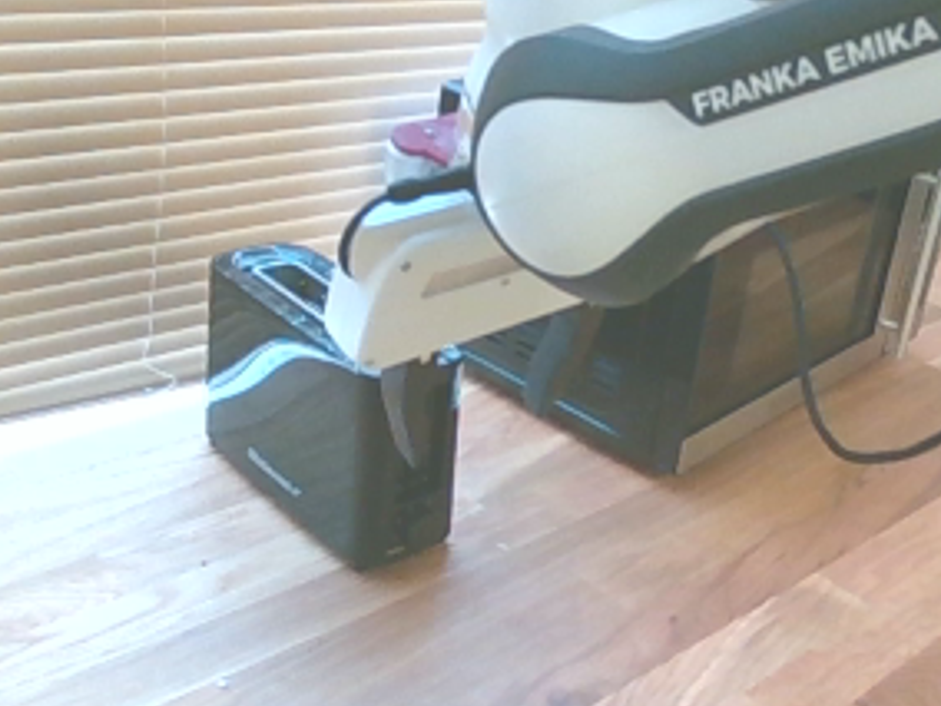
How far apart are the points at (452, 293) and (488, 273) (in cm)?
2.2
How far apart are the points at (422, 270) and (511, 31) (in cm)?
11.7
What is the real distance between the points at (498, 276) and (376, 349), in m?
0.07
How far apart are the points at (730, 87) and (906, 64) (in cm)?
5.7
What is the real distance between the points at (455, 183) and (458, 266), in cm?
4.2
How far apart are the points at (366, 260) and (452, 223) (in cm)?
4.2
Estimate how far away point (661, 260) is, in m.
0.45
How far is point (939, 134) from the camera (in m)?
0.38
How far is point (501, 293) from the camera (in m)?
0.65
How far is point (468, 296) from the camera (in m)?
0.63
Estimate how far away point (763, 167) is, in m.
0.41
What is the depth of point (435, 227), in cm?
59.2
